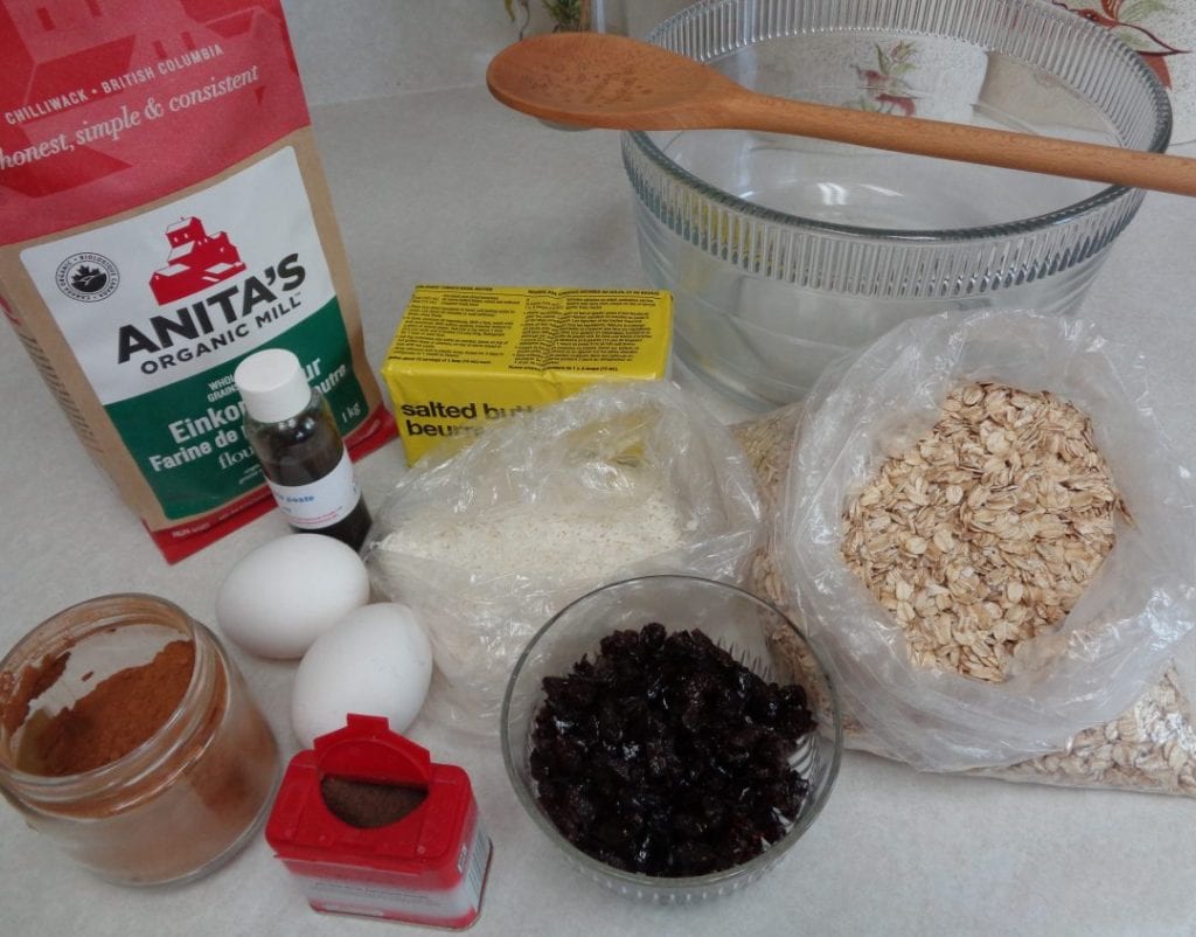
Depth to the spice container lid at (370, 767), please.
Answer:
about 47.7 cm
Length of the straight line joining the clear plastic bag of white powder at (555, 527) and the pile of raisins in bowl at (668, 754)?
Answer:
about 11.9 cm
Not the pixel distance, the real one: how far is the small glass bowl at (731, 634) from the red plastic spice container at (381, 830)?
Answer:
about 15.6 cm
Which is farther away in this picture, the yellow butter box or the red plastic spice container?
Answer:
the yellow butter box
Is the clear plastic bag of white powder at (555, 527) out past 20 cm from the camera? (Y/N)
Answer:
Y
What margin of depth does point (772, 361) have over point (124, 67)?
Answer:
about 13.9 cm
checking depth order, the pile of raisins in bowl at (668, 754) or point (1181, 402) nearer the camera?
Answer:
the pile of raisins in bowl at (668, 754)
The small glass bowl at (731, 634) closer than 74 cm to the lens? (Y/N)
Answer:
Y
